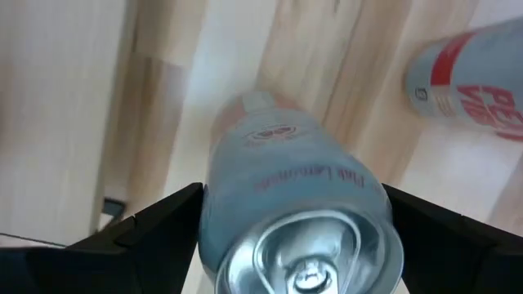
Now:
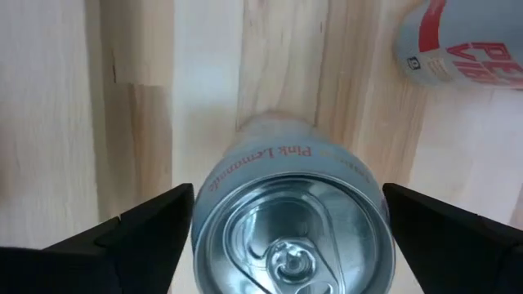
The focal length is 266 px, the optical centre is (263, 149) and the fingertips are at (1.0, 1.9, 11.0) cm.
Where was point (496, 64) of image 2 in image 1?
[499, 109]
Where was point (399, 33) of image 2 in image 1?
[411, 64]
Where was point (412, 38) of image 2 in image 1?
[424, 72]
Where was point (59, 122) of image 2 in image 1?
[78, 79]
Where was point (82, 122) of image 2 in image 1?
[103, 83]
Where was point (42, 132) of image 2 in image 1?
[58, 85]
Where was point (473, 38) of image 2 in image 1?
[485, 82]
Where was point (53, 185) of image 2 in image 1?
[56, 141]
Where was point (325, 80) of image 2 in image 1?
[338, 91]
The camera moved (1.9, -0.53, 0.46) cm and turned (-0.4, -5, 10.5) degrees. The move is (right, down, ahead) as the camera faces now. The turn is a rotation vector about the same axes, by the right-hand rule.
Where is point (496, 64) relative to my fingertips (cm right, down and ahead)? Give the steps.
Match in image 1: (499, 109)
Lens distortion: small
Corrected for the turn = (499, 109) rotated by (0.4, 5, -10.5) degrees = (532, 55)
Parallax in x = 532 - 496 = 36 px
Pixels from centre = 532 - 263 = 269 px
Depth = (focal length * move right - pixels from centre * move ahead) / parallax = (266 * 1.9 - 269 * 0.46) / 36 = (505.4 - 123.74) / 36 = 381.66 / 36 = 10.6 cm
Right of the camera = (x - centre x) * depth / focal length = (496 - 263) * 10.6 / 266 = 9.3 cm
Down from the camera = (y - centre y) * depth / focal length = (64 - 149) * 10.6 / 266 = -3.4 cm
From the fingertips = (right, down, depth) - fingertips = (9.3, -3.4, 10.6) - (1.0, 1.9, 11.0) = (8.3, -5.3, -0.4) cm
Between the fingers? no
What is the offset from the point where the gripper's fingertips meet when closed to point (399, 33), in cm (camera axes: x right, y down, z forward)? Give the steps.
Match in image 1: (411, 64)
Lens distortion: small
Corrected for the turn = (411, 64) rotated by (0.4, 5, -10.5) degrees = (424, 28)
Parallax in x = 424 - 399 = 25 px
Pixels from centre = 424 - 263 = 161 px
Depth = (focal length * move right - pixels from centre * move ahead) / parallax = (266 * 1.9 - 161 * 0.46) / 25 = (505.4 - 74.06) / 25 = 431.34 / 25 = 17.3 cm
Right of the camera ≈ 9.0 cm
Down from the camera ≈ -7.7 cm
From the fingertips = (right, down, depth) - fingertips = (9.0, -7.7, 17.3) - (1.0, 1.9, 11.0) = (8.0, -9.6, 6.3) cm
Between the fingers? no
